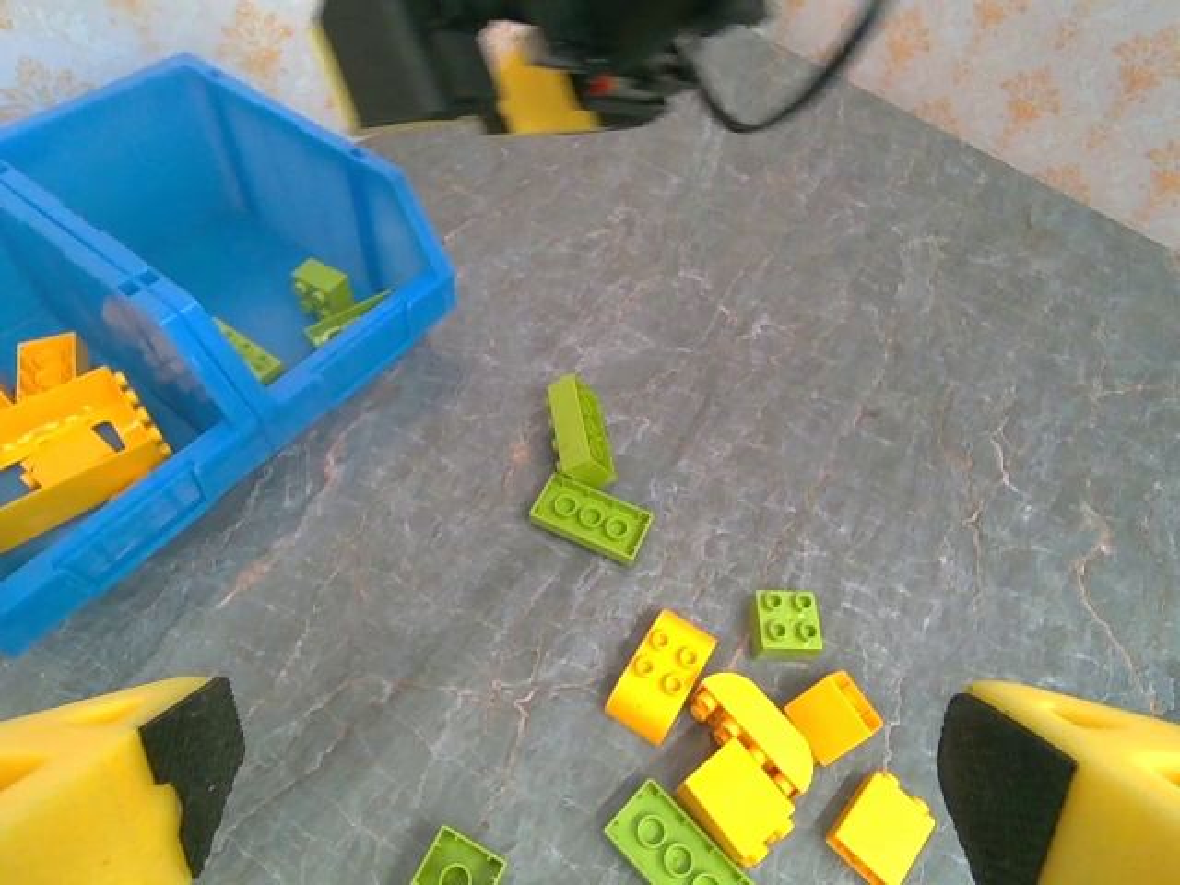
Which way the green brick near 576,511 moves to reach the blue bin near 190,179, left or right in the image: left.
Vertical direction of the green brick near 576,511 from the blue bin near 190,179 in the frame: down
